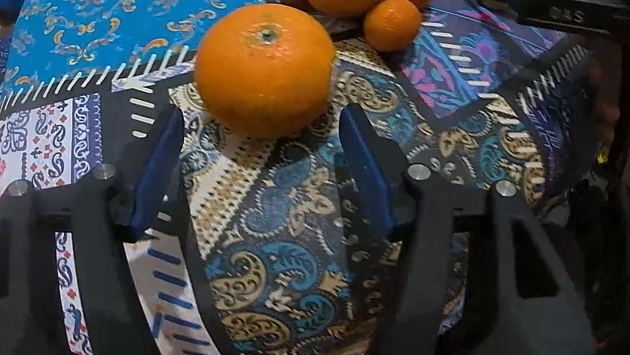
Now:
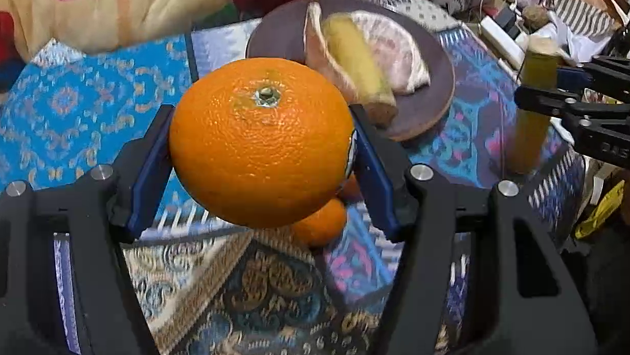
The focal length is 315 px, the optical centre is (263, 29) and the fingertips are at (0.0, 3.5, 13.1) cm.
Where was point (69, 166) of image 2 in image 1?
[103, 18]
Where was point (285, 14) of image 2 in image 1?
out of view
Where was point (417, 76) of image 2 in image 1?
out of view
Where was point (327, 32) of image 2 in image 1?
out of view
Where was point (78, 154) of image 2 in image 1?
[113, 7]
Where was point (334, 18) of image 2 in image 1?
out of view
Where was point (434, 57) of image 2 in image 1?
out of view
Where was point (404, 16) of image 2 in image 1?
out of view
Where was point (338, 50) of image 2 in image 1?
out of view
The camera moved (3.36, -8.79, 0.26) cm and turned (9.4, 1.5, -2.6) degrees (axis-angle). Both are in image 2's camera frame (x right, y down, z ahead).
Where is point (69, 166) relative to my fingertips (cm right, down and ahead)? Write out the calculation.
Match in image 1: (103, 18)
Lens distortion: too large to triangulate
Depth ≈ 19.7 cm
Right of the camera ≈ -15.3 cm
Down from the camera ≈ 10.8 cm
Offset = (right, down, depth) − fingertips = (-15.3, 10.8, 19.7) − (0.0, 3.5, 13.1) = (-15.3, 7.3, 6.6) cm
Between the fingers? no
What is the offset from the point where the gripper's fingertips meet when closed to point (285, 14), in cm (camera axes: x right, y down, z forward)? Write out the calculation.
Match in image 1: out of view, so can't triangulate
Depth ≈ 33.0 cm
Right of the camera = (x − centre x) × depth ÷ focal length = (285 − 263) × 33.0 ÷ 315 = 2.3 cm
Down from the camera = (y − centre y) × depth ÷ focal length = (14 − 29) × 33.0 ÷ 315 = -1.6 cm
Offset = (right, down, depth) − fingertips = (2.3, -1.6, 33.0) − (0.0, 3.5, 13.1) = (2.3, -5.1, 19.9) cm
Between the fingers? no
